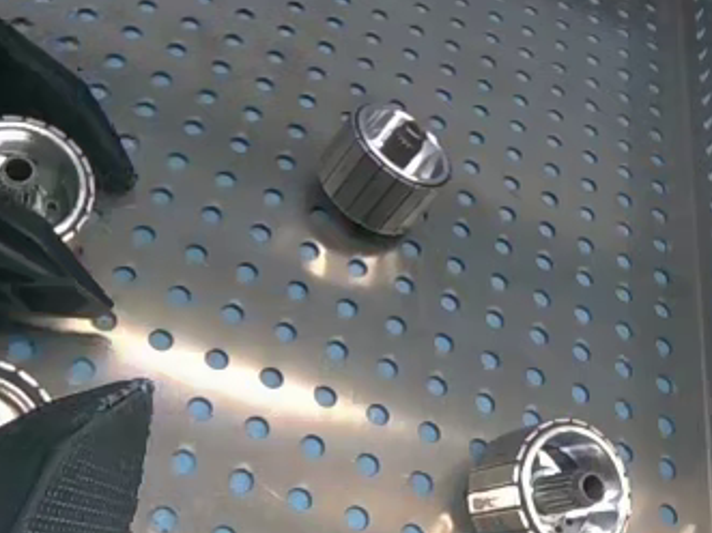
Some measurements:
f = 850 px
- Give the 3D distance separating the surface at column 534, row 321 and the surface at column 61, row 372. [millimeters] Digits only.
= 143
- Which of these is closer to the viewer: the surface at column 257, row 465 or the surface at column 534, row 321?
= surface at column 257, row 465
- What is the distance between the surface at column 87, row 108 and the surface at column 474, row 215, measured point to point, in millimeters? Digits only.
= 127
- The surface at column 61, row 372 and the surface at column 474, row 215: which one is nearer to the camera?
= surface at column 61, row 372
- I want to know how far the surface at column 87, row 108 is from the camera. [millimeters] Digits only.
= 223
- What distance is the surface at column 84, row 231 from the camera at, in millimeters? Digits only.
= 229
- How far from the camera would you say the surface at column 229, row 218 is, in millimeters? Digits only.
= 247
